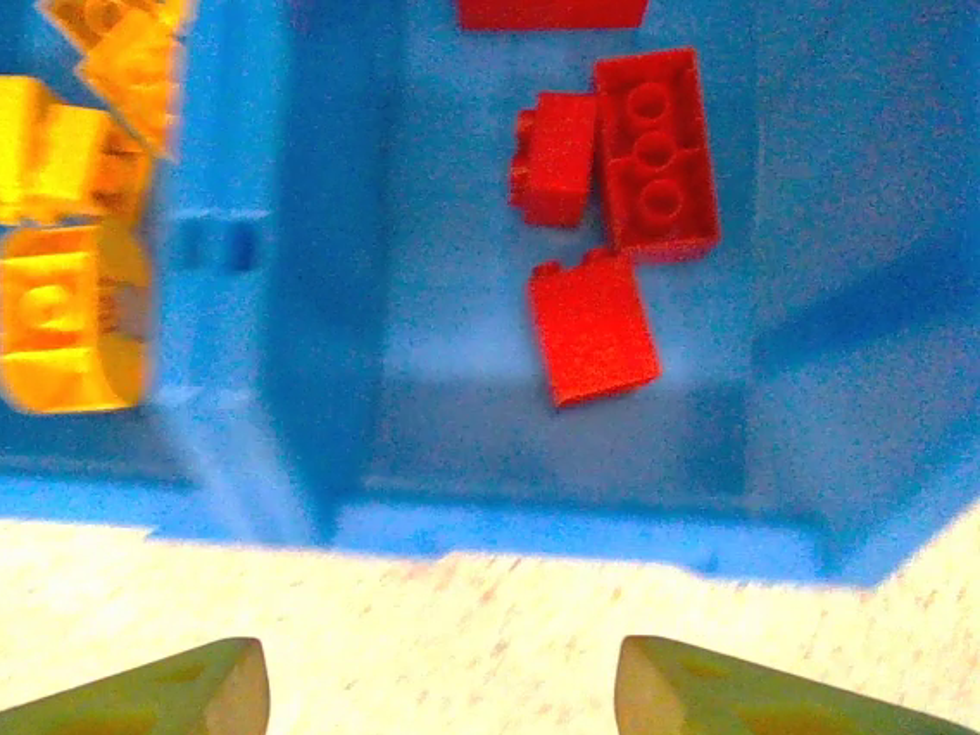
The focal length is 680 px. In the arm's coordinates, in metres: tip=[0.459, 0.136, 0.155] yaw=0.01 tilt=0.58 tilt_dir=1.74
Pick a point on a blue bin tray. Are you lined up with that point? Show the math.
Blue bin tray: pixel (247, 397)
Where the gripper would land: (480, 569)
Gap right in the image: about -0.041 m
Gap up in the image: about 0.044 m
Image right, in the arm's axes = (cos(yaw), sin(yaw)) = (cos(0.01), sin(0.01)) = (1.000, 0.010)
Image up, in the arm's axes = (-sin(yaw), cos(yaw)) = (-0.010, 1.000)
Move = gap right * image right + gap up * image up = -0.041 * (1.000, 0.010) + 0.044 * (-0.010, 1.000) = (-0.041, 0.044) m
Target = tip + move = (0.459, 0.136) + (-0.041, 0.044) = (0.418, 0.180) m
Distance to move = sqrt((-0.041)^2 + 0.044^2) = 0.060 m
Lined up (within 0.02 m)? 0.060 >= 0.02, so no
